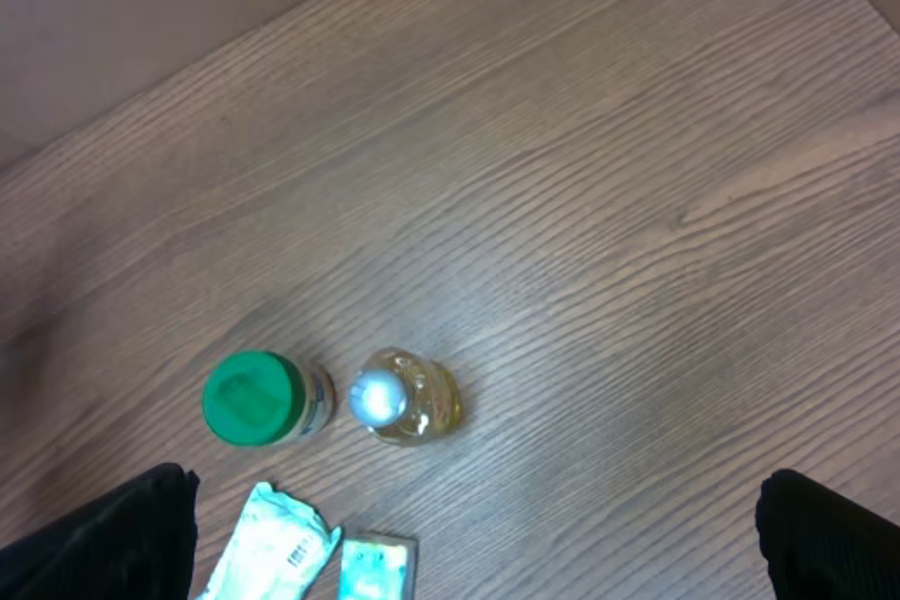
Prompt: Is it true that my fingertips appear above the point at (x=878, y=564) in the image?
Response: Yes.

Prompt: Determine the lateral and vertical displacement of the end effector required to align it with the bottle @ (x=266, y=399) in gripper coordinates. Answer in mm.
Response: 156 mm to the left, 157 mm down.

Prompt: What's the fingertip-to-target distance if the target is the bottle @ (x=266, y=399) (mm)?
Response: 331 mm.

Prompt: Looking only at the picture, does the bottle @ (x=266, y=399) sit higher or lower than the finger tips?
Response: Higher.

